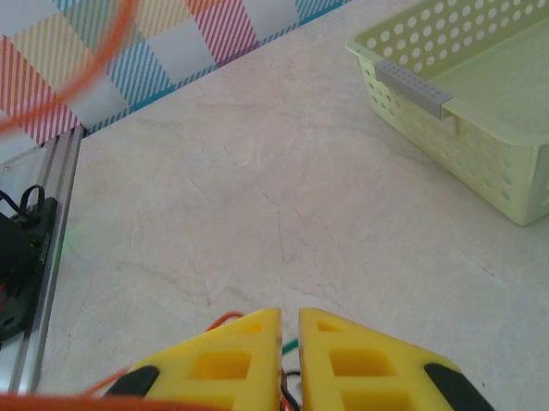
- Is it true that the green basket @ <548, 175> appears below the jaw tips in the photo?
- no
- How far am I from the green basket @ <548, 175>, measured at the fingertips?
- 7.5 in
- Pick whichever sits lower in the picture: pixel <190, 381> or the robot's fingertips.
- pixel <190, 381>
